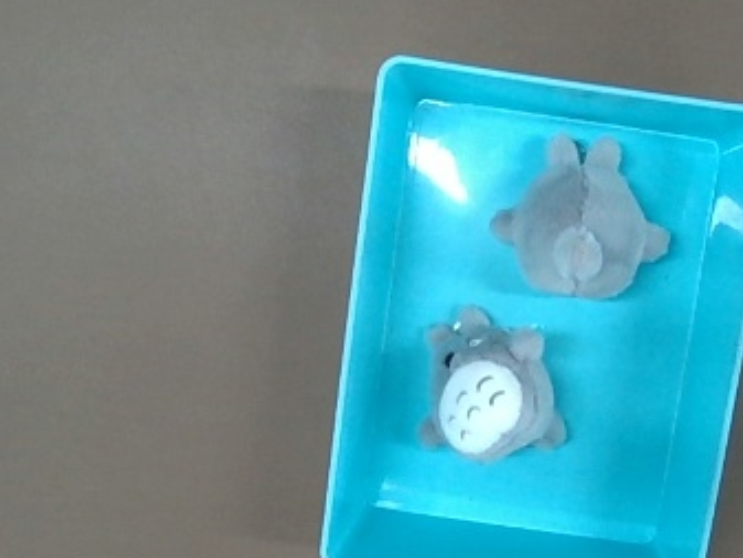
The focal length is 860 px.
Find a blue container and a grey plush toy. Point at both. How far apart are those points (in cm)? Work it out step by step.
Blue container: pixel (598, 521), depth ~ 63.9 cm
Grey plush toy: pixel (578, 230), depth ~ 51.8 cm
Difference in the image plane ~ 20.4 cm
Depth difference = 63.9 - 51.8 = 12.1 cm
Distance = sqrt(difference in the image plane**2 + depth difference**2) = sqrt(20.4**2 + 12.1**2) = 23.7 cm
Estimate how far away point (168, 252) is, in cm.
61.0
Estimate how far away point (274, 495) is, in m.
0.63
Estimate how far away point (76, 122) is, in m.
0.60
